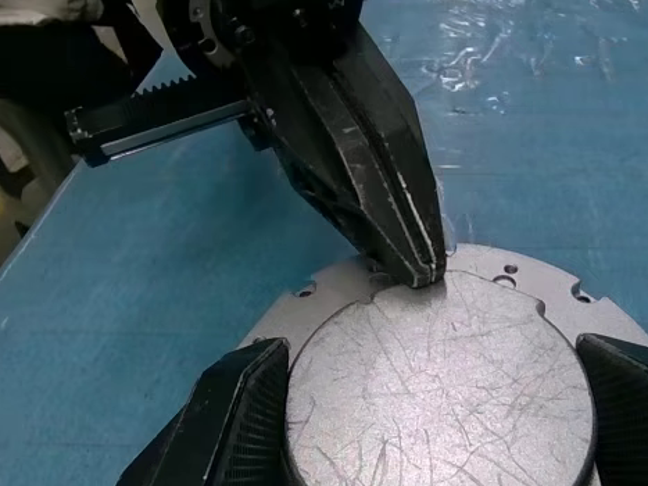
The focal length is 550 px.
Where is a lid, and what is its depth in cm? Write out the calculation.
Position in the image: (441, 413)
Opposite edges: (293, 473), (587, 384)
Size in the image = √((587 - 293)² + (473 - 384)²) = 307 px
True size ≈ 5.0 cm
Depth = focal length · true size / size in the image = 550 · 5.0 / 307 = 9.0 cm
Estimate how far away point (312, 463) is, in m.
0.084
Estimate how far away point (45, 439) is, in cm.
15.2
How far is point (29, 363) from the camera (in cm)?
17.0
